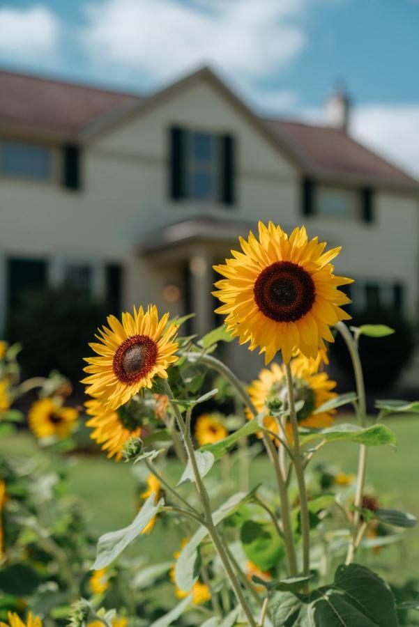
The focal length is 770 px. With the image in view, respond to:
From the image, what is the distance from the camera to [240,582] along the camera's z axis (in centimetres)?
189

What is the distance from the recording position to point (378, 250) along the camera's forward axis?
19906mm

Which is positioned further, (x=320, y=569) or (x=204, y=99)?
(x=204, y=99)

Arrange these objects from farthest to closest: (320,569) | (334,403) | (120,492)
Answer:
(120,492) > (320,569) > (334,403)

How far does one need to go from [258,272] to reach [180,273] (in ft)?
50.3

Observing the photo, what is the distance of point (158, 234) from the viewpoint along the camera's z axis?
16.1m

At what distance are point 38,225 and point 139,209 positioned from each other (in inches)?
86.5

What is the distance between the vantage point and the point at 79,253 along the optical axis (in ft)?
51.0

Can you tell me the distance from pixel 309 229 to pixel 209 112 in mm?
3479

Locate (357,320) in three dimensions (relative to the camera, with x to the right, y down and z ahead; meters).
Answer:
(3.39, 0.15, 17.59)

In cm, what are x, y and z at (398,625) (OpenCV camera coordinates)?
(33, 54, 134)

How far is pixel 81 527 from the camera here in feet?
9.41

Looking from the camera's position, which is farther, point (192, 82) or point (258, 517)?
point (192, 82)

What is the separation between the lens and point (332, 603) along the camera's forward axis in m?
1.33

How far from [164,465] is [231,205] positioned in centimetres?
1510

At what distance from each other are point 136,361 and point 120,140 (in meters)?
15.3

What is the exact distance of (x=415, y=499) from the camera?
6734 millimetres

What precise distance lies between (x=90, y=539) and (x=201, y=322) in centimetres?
1222

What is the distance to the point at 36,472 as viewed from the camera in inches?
127

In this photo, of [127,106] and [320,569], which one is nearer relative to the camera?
[320,569]

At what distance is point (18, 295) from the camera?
14789 mm

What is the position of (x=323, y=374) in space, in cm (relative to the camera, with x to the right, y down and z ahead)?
(27, 15, 183)

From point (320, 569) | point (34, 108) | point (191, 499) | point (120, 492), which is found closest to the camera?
point (320, 569)
